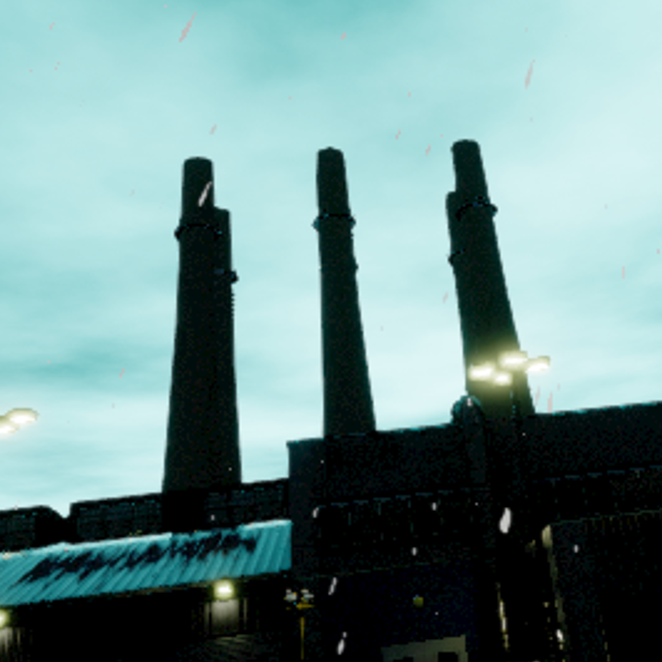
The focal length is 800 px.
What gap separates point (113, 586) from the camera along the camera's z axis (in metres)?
33.1

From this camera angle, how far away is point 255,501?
42.3 m

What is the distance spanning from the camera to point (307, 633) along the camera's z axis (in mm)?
29945

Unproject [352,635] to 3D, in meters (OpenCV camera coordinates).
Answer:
(1.08, 10.69, 29.99)

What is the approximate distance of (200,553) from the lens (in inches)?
1410

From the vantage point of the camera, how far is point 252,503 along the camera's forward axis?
42288 millimetres

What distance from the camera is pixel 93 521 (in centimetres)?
4262

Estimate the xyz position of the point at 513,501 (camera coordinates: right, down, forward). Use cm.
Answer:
(728, 646, 3087)

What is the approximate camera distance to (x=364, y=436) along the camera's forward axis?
32382mm

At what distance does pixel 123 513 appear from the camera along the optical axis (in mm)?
42641

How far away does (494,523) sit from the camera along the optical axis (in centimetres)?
2970

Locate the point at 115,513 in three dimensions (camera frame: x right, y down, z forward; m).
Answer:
(-10.14, 8.77, 42.66)
